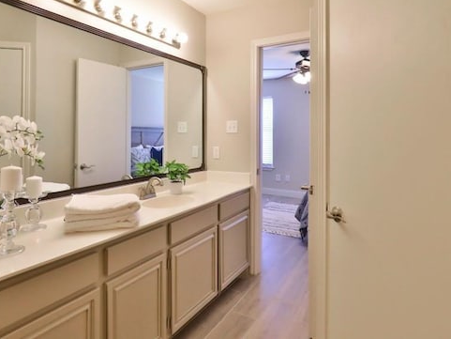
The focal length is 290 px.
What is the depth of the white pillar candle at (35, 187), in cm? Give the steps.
Edges: (34, 175), (34, 198)
Real size: about 11.1 cm
Size in pixels = 198 - 175 = 23 px
Depth = focal length * real size / size in pixels = 290 * 11.1 / 23 = 140.0 cm
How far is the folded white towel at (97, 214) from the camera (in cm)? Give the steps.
Edges: (64, 218), (139, 209)
Real size: about 36.0 cm
Size in pixels = sqrt((139 - 64)^2 + (218 - 209)^2) = 76 px
Depth = focal length * real size / size in pixels = 290 * 36.0 / 76 = 137.4 cm
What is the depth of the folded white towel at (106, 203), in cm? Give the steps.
Edges: (65, 205), (140, 203)
Real size: about 37.0 cm
Size in pixels = sqrt((140 - 65)^2 + (205 - 203)^2) = 75 px
Depth = focal length * real size / size in pixels = 290 * 37.0 / 75 = 143.1 cm
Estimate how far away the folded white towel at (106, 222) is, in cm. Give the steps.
Edges: (64, 228), (139, 219)
Real size: about 35.9 cm
Size in pixels = sqrt((139 - 64)^2 + (228 - 219)^2) = 76 px
Depth = focal length * real size / size in pixels = 290 * 35.9 / 76 = 137.0 cm
